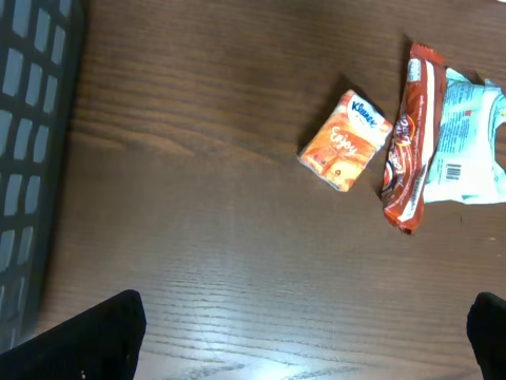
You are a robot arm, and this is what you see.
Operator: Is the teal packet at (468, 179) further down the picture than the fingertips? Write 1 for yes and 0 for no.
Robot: 0.
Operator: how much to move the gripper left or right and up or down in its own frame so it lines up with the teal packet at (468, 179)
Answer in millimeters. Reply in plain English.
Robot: You'd move 142 millimeters to the right and 49 millimeters down.
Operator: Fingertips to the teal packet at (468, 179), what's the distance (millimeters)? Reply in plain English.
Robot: Estimated at 248 millimeters.
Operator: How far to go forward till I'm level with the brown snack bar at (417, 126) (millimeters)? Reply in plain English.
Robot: Roughly 221 millimeters ahead of the tips.
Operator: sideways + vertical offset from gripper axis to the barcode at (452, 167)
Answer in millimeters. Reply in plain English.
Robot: To center the barcode at (452, 167) on the tool axis, the gripper moves 129 millimeters to the right and 40 millimeters down.
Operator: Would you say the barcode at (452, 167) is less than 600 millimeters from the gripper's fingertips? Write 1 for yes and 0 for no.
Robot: 1
